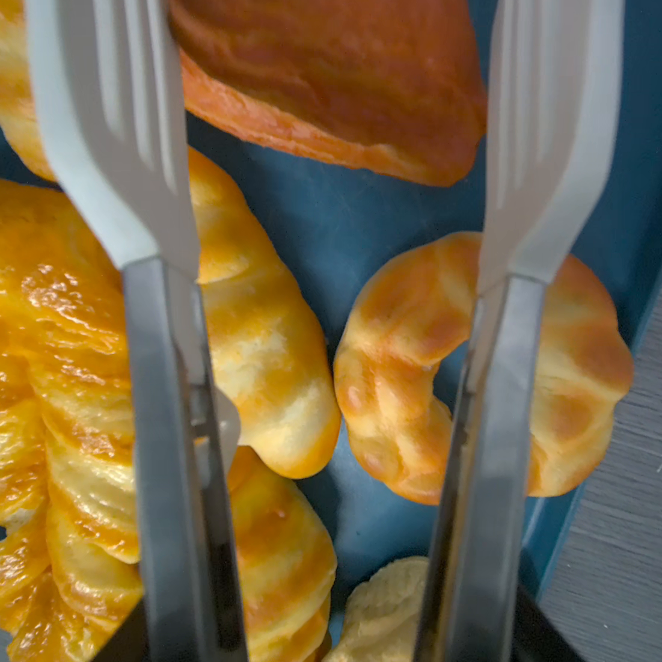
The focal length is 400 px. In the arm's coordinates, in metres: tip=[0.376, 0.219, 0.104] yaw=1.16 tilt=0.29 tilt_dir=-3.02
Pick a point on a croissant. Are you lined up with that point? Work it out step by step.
Croissant: at (412, 312)
Where the gripper would land: (354, 416)
Offset right in the picture ~ 0.019 m
Offset up in the picture ~ 0.038 m
Picture right, in the arm's axes = (cos(yaw), sin(yaw)) = (cos(1.16), sin(1.16)) = (0.399, 0.917)
Picture up, in the arm's axes = (-sin(yaw), cos(yaw)) = (-0.917, 0.399)
Move = offset right * picture right + offset up * picture up = 0.019 * (0.399, 0.917) + 0.038 * (-0.917, 0.399) = (-0.027, 0.033) m
New position = tip + move = (0.376, 0.219) + (-0.027, 0.033) = (0.349, 0.252) m
Distance to move = sqrt((-0.027)**2 + 0.033**2) = 0.043 m
Lined up (within 0.02 m)? 0.043 >= 0.02, so no
